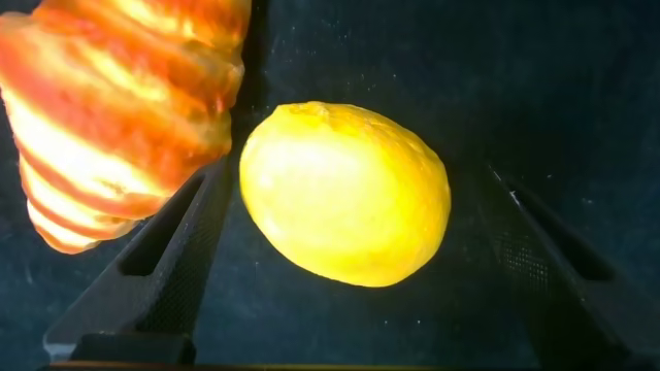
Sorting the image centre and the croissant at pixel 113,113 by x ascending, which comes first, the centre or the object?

The object

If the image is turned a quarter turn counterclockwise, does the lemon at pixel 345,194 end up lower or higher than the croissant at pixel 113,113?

Higher

